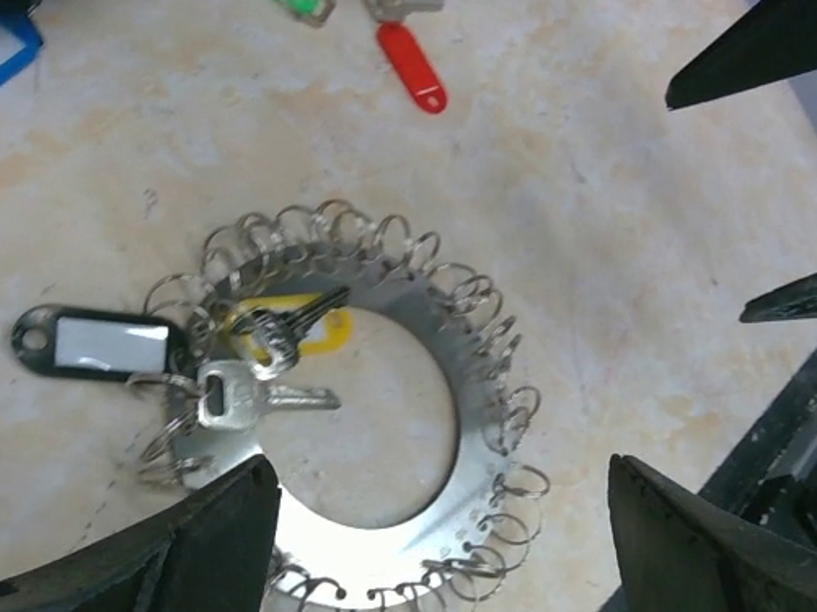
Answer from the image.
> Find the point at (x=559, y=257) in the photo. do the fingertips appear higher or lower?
Lower
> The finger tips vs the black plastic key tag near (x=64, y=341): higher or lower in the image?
Lower
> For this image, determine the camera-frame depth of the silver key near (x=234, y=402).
Roughly 21.5 cm
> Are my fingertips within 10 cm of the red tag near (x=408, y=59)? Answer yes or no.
No
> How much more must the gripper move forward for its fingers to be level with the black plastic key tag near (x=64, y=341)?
Roughly 5.0 cm
